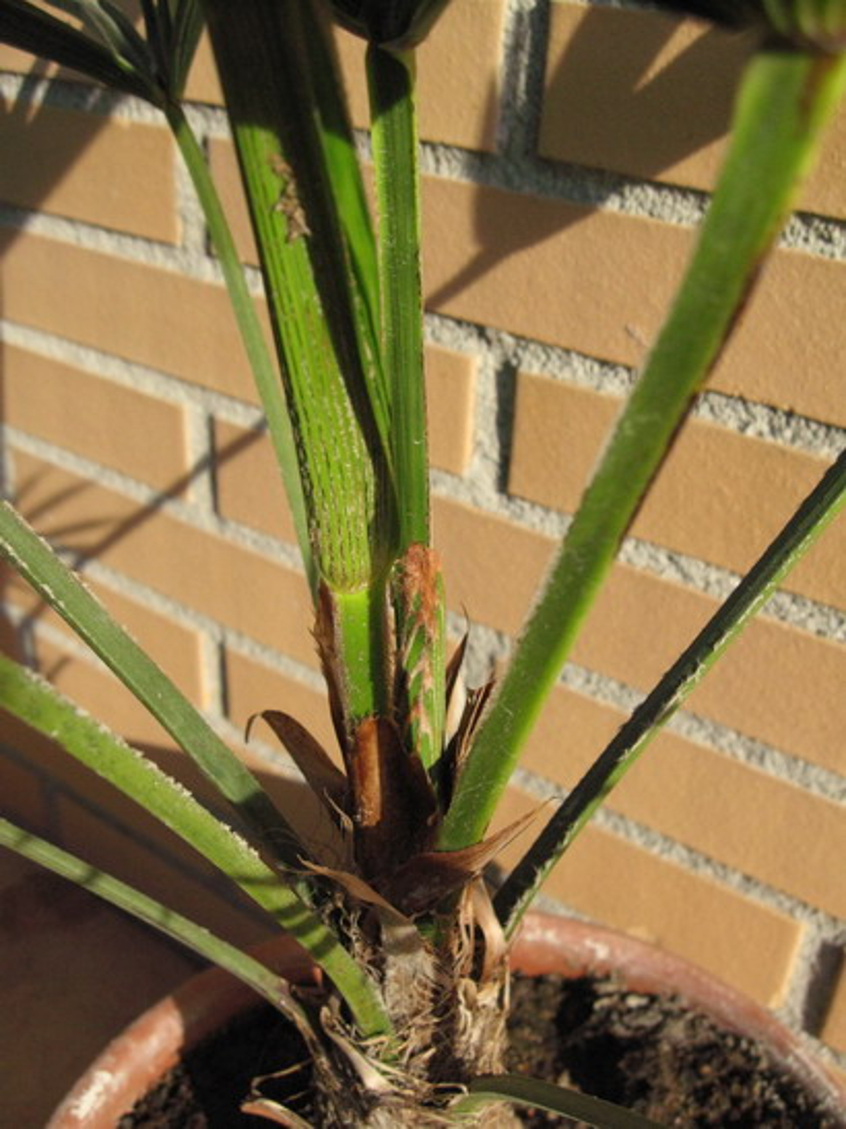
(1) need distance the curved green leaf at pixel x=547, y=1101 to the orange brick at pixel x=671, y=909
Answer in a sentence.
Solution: In the real scene, the curved green leaf at pixel x=547, y=1101 and the orange brick at pixel x=671, y=909 are separated by 30.5 cm, point to point.
